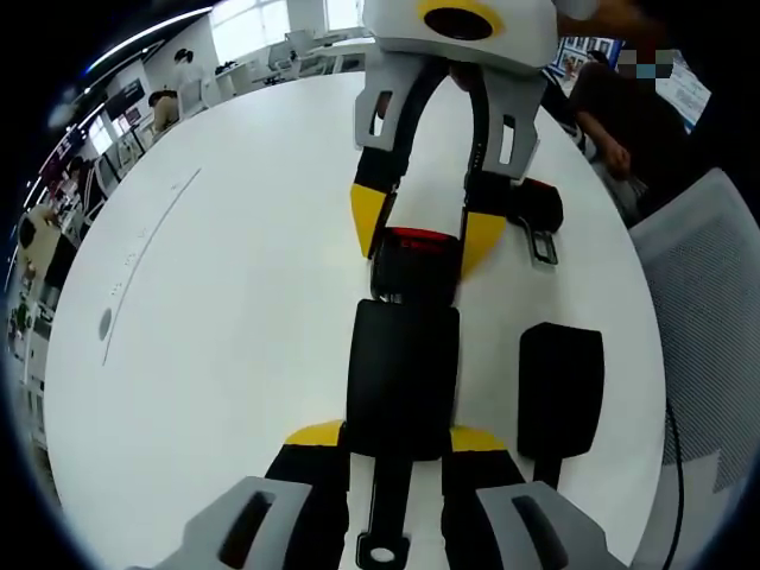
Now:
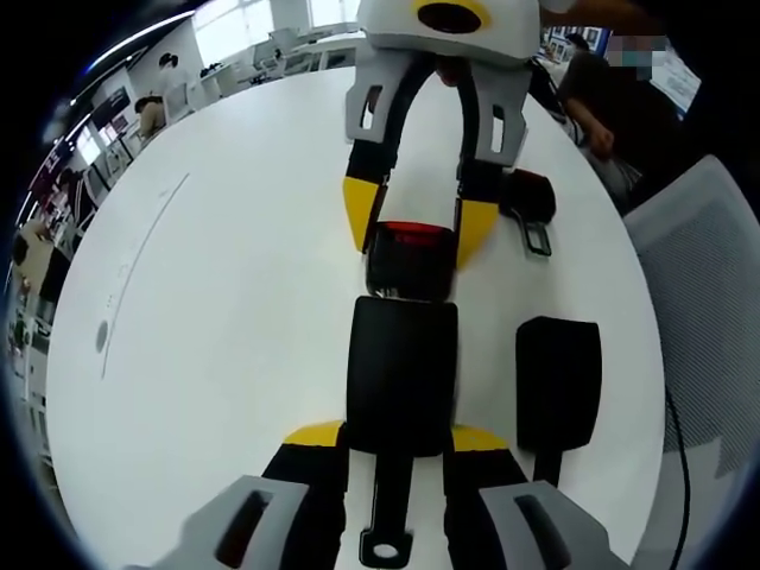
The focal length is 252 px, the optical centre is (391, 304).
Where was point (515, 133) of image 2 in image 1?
[526, 144]
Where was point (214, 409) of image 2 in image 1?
[215, 404]
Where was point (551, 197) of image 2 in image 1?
[559, 207]
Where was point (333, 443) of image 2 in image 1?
[334, 443]
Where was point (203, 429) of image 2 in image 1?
[203, 423]
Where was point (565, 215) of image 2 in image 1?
[572, 225]
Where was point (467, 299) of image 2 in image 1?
[471, 305]
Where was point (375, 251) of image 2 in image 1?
[381, 256]
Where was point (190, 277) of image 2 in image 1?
[198, 273]
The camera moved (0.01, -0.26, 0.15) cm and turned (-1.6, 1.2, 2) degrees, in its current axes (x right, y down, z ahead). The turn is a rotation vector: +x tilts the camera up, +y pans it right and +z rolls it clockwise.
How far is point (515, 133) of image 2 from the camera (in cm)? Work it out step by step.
Match in image 1: (526, 144)
Lens distortion: too large to triangulate
Estimated depth ~ 10.1 cm
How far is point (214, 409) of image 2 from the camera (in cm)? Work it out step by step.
Match in image 1: (215, 404)
Lens distortion: too large to triangulate
Estimated depth ~ 12.5 cm
